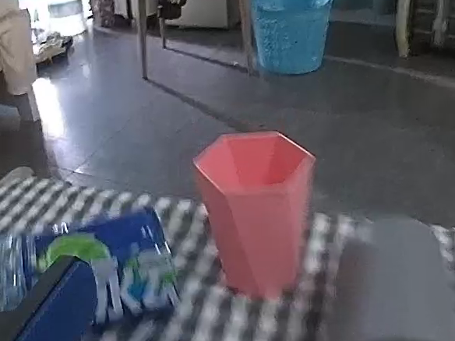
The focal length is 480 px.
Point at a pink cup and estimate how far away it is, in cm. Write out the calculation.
Position in the image: (252, 171)
Edges: (239, 292), (257, 133)
Size in pixels = √((257 − 239)² + (292 − 133)²) = 160 px
Actual size ≈ 10.7 cm
Depth = focal length × actual size ÷ size in pixels = 480 × 10.7 ÷ 160 = 32.1 cm
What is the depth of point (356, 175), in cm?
138.0
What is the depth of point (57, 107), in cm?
174.6
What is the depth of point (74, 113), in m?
1.69
